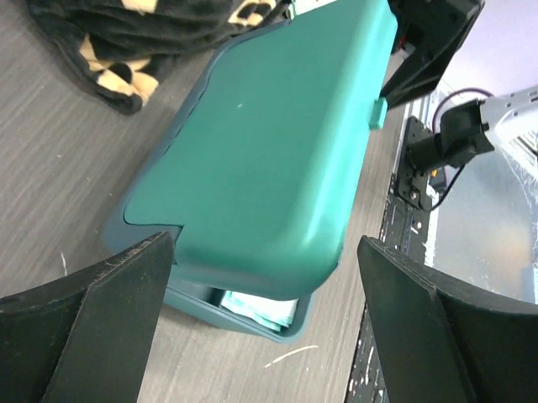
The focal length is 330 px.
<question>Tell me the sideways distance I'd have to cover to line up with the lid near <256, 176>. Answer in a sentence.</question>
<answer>The left/right displacement of the lid near <256, 176> relative to the tool tip is 0.4 centimeters left.</answer>
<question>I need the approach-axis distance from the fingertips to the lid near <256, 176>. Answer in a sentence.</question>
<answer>The forward offset of the lid near <256, 176> from the gripper's fingertips along the gripper's pointing direction is 3.5 centimeters.</answer>
